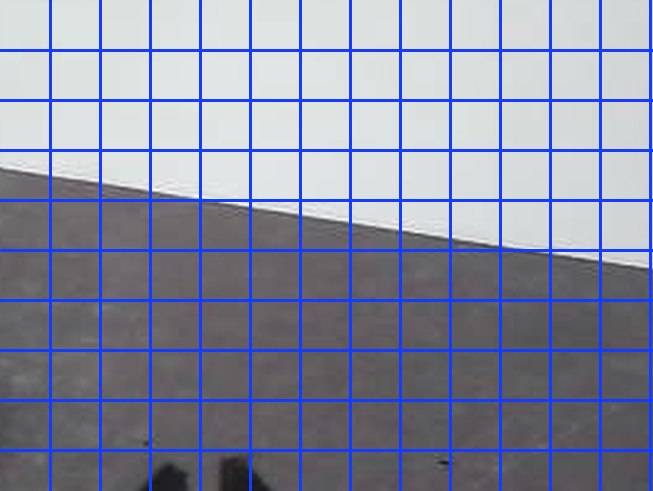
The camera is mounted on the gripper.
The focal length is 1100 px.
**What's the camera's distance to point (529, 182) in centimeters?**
74.5 centimetres

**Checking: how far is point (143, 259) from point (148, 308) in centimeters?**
6.7 centimetres

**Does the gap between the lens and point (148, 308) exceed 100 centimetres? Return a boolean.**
False

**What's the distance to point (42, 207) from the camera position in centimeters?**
68.9 centimetres

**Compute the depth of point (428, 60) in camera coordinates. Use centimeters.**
71.7 centimetres

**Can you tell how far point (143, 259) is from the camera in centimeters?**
63.8 centimetres

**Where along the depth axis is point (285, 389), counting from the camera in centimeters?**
51.8 centimetres

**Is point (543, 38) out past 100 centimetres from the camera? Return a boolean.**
False

